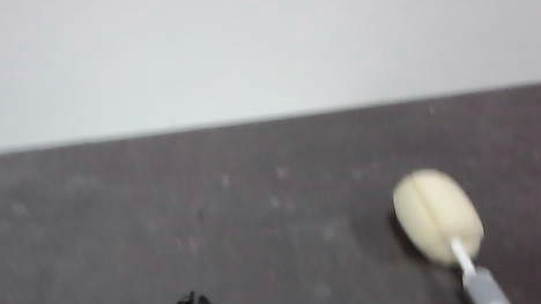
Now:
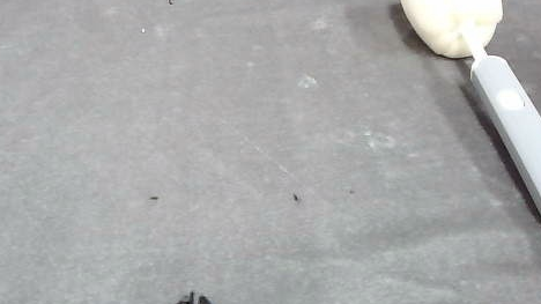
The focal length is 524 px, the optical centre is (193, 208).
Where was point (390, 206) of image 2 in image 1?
out of view
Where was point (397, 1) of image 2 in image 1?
[393, 214]
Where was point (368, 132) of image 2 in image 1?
out of view
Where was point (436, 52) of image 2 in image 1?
[432, 262]
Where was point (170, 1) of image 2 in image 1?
[199, 213]
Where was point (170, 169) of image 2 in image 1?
out of view
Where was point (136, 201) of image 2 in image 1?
out of view
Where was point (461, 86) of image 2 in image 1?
[458, 293]
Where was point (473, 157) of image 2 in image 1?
out of view
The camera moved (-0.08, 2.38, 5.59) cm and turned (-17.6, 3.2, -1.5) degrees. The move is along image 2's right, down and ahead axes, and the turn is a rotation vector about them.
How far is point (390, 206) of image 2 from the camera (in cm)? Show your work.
In image 1: out of view, so can't triangulate
Depth ≈ 25.6 cm
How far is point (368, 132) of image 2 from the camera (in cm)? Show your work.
In image 1: out of view, so can't triangulate
Depth ≈ 30.0 cm
